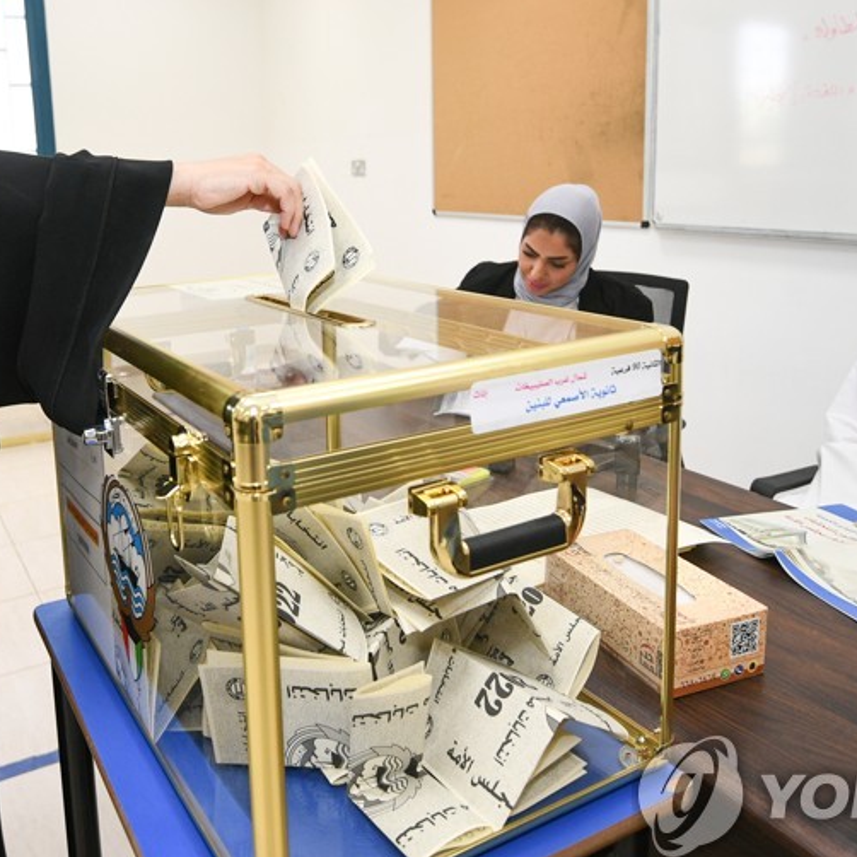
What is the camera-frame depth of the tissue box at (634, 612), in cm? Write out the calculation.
Edge pixels: (550, 556), (759, 675)
Actual size parallel to the image plane ~ 24.6 cm
Apparent size = sqrt((759 - 550)**2 + (675 - 556)**2) = 241 px
Focal length ~ 900 px
Distance from the camera = focal length * actual size / apparent size = 900 * 24.6 / 241 = 91.9 cm
